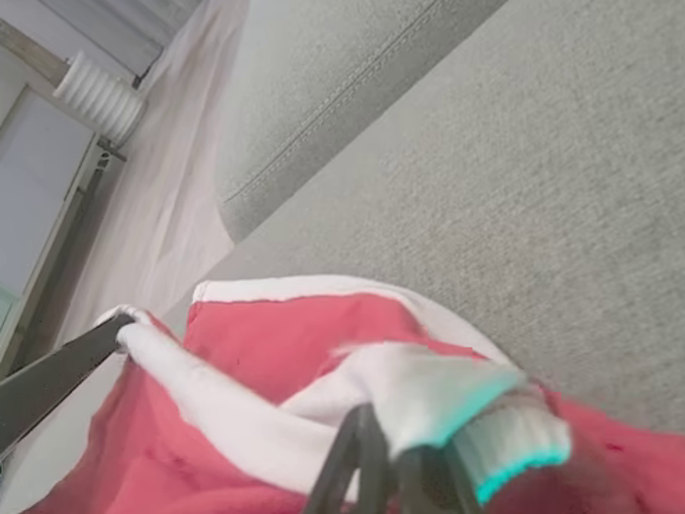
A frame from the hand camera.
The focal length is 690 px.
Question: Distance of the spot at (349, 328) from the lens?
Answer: 7.9 inches

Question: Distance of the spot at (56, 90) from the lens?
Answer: 130.2 inches

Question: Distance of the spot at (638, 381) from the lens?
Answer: 5.1 inches

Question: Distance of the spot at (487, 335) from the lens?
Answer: 6.7 inches

